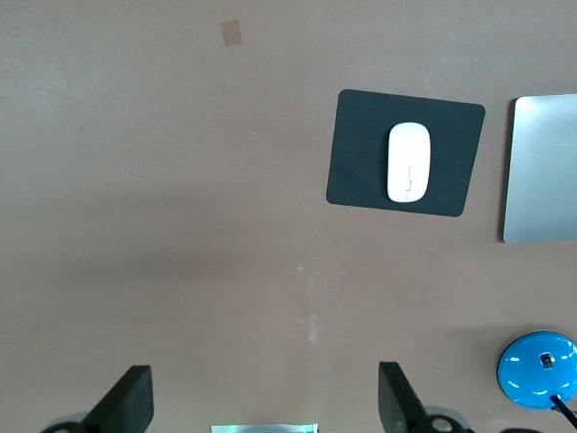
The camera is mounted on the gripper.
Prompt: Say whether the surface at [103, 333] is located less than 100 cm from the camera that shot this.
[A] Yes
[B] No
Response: A

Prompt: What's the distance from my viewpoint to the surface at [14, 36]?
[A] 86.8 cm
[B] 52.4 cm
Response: B

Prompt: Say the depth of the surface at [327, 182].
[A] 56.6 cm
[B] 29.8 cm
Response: A

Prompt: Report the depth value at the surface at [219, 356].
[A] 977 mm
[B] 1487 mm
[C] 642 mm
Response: C

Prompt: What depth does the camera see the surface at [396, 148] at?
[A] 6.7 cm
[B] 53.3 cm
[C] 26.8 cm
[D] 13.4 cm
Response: B

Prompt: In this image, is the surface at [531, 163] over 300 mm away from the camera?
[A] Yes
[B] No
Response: A

